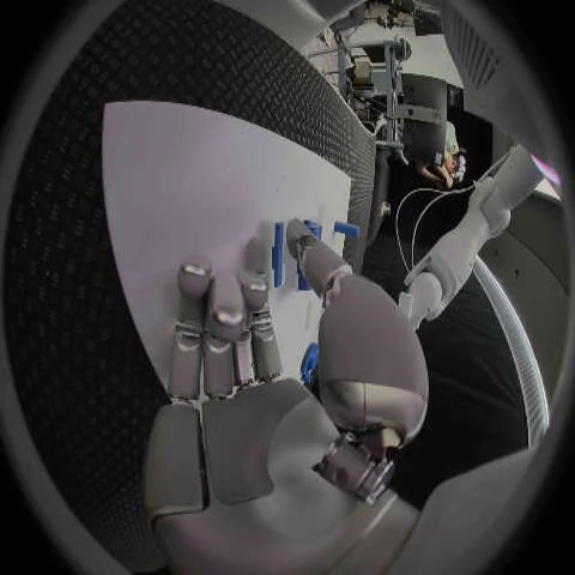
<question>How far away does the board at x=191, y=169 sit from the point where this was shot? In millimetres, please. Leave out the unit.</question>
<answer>76</answer>
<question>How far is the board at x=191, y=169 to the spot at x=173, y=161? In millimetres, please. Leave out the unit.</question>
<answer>12</answer>
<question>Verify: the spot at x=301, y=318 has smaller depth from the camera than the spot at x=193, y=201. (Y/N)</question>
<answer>N</answer>
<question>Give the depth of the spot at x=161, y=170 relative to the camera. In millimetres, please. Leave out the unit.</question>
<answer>62</answer>
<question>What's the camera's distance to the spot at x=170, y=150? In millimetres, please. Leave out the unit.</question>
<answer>63</answer>
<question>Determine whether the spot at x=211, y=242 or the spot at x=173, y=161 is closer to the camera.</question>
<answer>spot at x=173, y=161</answer>
